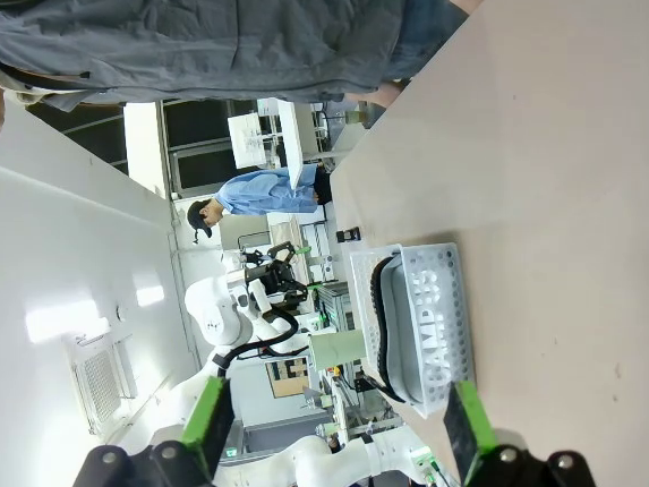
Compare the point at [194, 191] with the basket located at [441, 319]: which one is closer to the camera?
basket located at [441, 319]
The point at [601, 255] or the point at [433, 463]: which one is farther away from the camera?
point at [433, 463]
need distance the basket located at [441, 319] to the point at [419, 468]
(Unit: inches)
26.0
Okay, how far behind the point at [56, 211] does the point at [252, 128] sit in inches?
67.8
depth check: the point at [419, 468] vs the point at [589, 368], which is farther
point at [419, 468]
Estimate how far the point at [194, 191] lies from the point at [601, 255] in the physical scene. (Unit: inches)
204.3
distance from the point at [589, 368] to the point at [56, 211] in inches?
114.4
